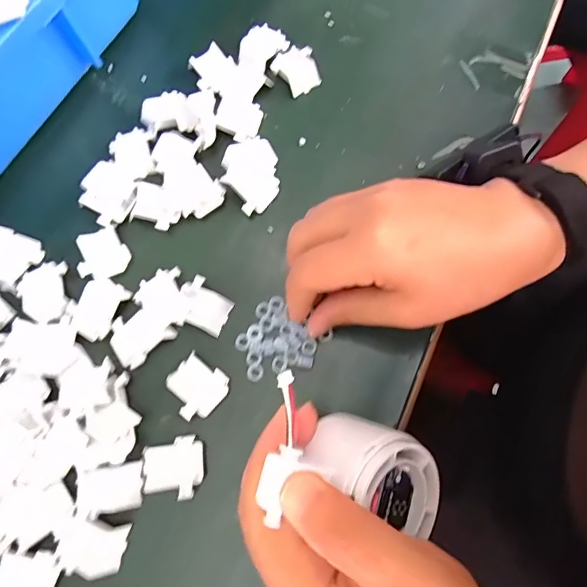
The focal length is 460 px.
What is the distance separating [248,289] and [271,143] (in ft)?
0.34

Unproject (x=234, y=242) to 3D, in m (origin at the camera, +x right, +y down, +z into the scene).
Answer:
(-0.038, -0.033, 0.298)

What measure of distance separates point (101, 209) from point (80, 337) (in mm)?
82

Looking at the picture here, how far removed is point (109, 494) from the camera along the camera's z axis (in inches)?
10.25

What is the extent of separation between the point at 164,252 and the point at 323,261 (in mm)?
123

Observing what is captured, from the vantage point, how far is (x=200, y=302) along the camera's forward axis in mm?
281

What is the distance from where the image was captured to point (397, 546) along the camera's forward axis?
17.3cm

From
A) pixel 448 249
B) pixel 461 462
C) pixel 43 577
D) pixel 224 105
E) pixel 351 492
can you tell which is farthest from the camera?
pixel 461 462

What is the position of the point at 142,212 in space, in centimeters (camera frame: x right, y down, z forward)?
(-9.7, -5.3, 30.0)

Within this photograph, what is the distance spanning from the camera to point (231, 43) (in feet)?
1.07

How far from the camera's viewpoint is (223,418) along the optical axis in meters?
0.28

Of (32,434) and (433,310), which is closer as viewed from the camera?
(433,310)

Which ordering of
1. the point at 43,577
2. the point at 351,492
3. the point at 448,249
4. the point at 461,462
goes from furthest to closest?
the point at 461,462
the point at 43,577
the point at 448,249
the point at 351,492

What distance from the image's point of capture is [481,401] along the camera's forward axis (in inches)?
16.25

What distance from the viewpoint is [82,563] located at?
252mm

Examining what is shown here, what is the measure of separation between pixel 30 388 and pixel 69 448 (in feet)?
0.15

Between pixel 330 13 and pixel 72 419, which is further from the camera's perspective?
pixel 330 13

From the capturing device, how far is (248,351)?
27.8cm

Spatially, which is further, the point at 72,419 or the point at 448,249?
the point at 72,419

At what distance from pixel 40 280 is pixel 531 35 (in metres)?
0.38

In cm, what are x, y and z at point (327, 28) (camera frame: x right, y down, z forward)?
(2.5, -20.1, 33.4)

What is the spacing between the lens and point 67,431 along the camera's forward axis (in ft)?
0.88

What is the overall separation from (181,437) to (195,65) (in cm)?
24.8
